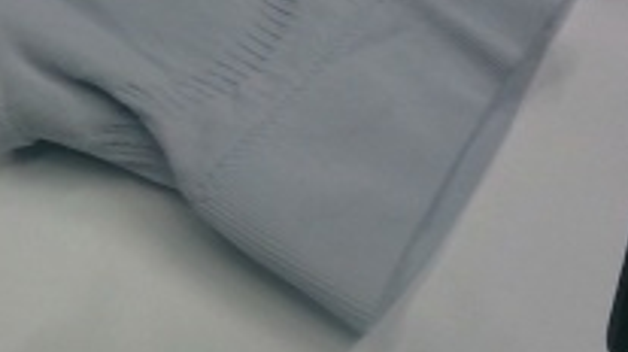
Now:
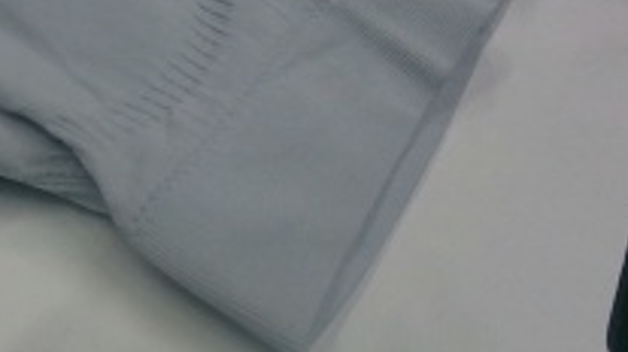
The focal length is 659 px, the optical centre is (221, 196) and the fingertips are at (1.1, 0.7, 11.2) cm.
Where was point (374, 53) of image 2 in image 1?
[441, 39]
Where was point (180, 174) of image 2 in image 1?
[248, 145]
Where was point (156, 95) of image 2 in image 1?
[223, 70]
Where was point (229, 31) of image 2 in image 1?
[295, 13]
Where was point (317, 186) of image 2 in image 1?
[384, 165]
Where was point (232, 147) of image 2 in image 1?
[298, 122]
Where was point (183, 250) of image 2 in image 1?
[250, 217]
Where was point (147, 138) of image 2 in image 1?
[214, 109]
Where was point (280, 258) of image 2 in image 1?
[348, 231]
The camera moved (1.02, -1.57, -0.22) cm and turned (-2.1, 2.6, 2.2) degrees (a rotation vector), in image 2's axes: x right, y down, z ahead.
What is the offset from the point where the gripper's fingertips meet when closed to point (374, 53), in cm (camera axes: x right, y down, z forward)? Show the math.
Same point in image 1: (441, 39)
Lens distortion: small
Without the rotation = (441, 39) rotated by (2.1, -2.6, -2.2) degrees = (404, 8)
Parallax in y = 8 - 53 = -45 px
Pixels from centre = 8 - 196 = -188 px
Depth = (focal length · move down - pixels from centre · move ahead) / parallax = (659 · (-1.57) - (-188) · (-0.22)) / (-45) = (-1034.63 - 41.36) / (-45) = -1075.99 / (-45) = 23.9 cm
Right of the camera = (x - centre x) · depth / focal length = (374 - 221) · 23.9 / 659 = 5.5 cm
Down from the camera = (y - centre y) · depth / focal length = (53 - 196) · 23.9 / 659 = -5.2 cm
Offset = (right, down, depth) - fingertips = (5.5, -5.2, 23.9) - (1.1, 0.7, 11.2) = (4.4, -5.9, 12.7) cm
Between the fingers? no
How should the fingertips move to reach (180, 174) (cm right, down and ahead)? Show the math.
Same point in image 1: (248, 145)
Lens distortion: small
Without the rotation = (248, 145) rotated by (2.1, -2.6, -2.2) degrees = (216, 120)
Parallax in y = 120 - 174 = -54 px
Pixels from centre = 120 - 196 = -76 px
Depth = (focal length · move down - pixels from centre · move ahead) / parallax = (659 · (-1.57) - (-76) · (-0.22)) / (-54) = (-1034.63 - 16.72) / (-54) = -1051.35 / (-54) = 19.5 cm
Right of the camera = (x - centre x) · depth / focal length = (180 - 221) · 19.5 / 659 = -1.2 cm
Down from the camera = (y - centre y) · depth / focal length = (174 - 196) · 19.5 / 659 = -0.7 cm
Offset = (right, down, depth) - fingertips = (-1.2, -0.7, 19.5) - (1.1, 0.7, 11.2) = (-2.3, -1.4, 8.3) cm
Between the fingers? no
